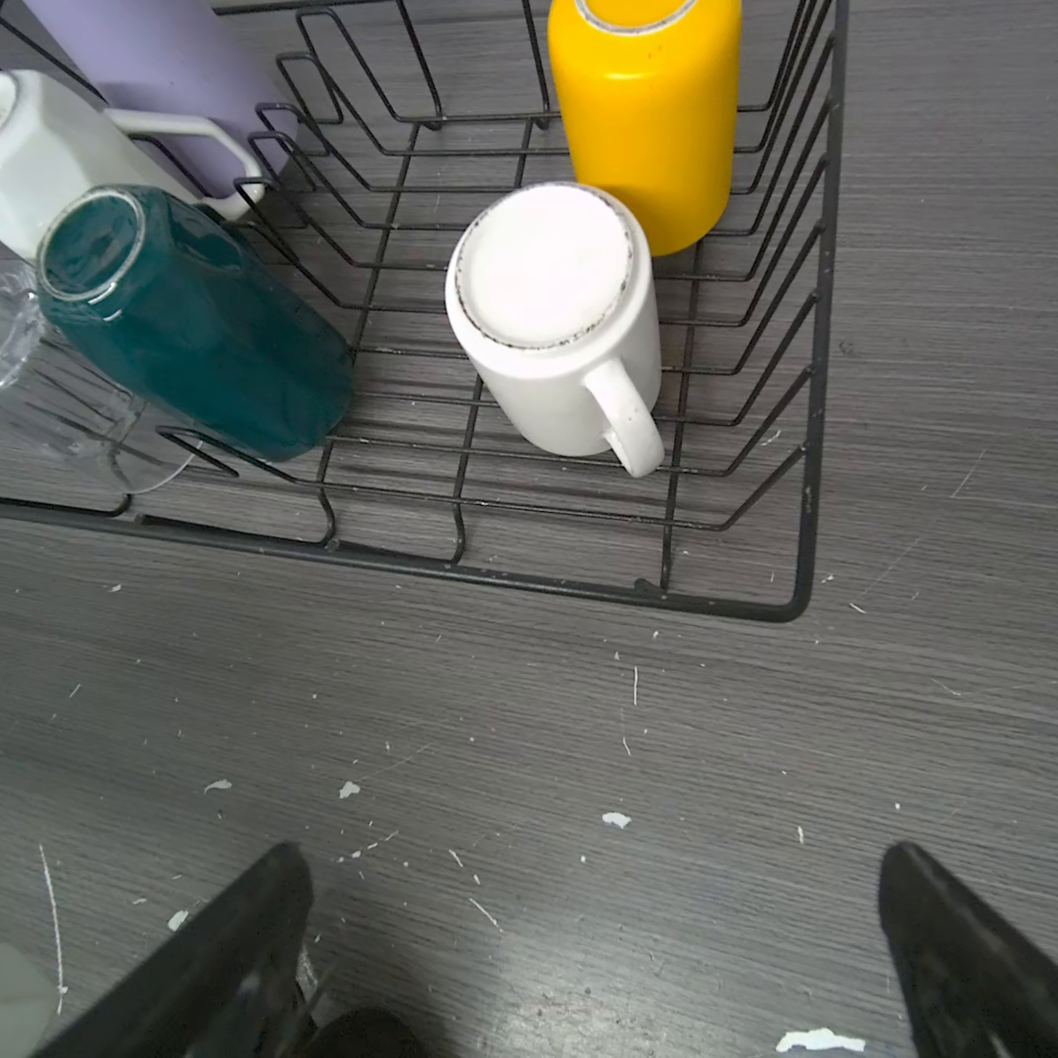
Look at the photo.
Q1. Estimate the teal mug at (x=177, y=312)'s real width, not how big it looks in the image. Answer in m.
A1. 0.071 m

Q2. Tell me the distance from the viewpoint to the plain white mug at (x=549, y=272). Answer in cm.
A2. 22.6 cm

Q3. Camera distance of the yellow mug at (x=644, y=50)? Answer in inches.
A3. 9.0 in

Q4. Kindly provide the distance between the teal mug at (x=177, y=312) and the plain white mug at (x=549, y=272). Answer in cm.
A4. 14.4 cm

